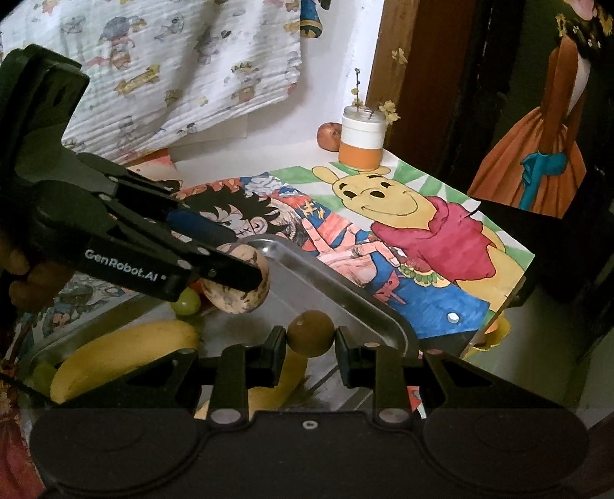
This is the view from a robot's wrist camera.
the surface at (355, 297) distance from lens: 25.8 centimetres
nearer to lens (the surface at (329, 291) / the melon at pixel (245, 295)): the melon at pixel (245, 295)
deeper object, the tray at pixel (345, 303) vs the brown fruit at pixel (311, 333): the tray
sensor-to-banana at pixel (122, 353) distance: 16.4 centimetres
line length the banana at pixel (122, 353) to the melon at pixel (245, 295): 10.2 centimetres
